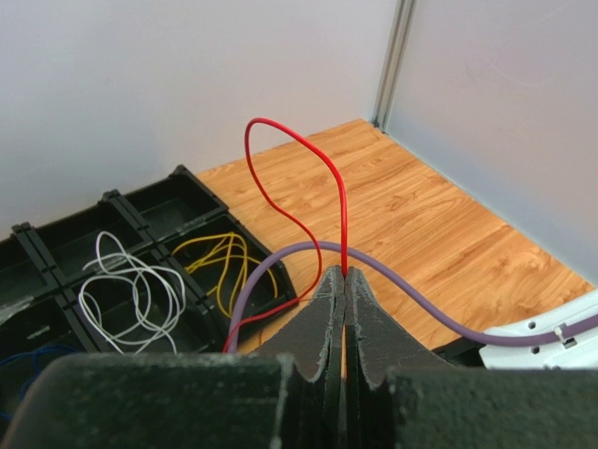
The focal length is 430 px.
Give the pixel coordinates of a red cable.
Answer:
(298, 137)

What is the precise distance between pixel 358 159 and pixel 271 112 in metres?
0.213

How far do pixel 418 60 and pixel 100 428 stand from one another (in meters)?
1.014

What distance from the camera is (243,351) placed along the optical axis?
0.593 m

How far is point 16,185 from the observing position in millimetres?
665

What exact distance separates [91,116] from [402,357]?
69.7cm

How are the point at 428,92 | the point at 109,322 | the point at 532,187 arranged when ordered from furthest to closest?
the point at 428,92
the point at 532,187
the point at 109,322

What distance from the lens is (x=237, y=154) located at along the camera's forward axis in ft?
2.904

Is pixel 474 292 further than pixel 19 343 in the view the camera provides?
Yes

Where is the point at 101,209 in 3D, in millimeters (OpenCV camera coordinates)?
(-309, -24, 709)

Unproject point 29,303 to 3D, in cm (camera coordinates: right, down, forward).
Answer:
(-31.1, 9.2, 53.1)

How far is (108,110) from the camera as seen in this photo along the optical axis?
0.674m

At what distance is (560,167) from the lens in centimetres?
74.9

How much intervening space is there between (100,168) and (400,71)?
670mm

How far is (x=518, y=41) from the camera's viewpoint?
729 millimetres

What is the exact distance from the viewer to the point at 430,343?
0.615 m

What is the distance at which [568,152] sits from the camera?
72.8 cm

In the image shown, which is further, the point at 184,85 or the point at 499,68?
the point at 499,68
